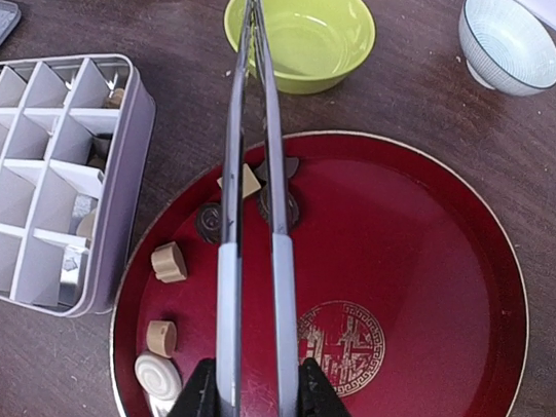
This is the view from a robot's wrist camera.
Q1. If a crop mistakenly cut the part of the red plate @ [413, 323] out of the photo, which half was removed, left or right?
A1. right

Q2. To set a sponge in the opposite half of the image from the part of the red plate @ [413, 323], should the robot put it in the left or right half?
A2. left

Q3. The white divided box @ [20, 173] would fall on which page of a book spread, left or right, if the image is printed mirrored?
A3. right

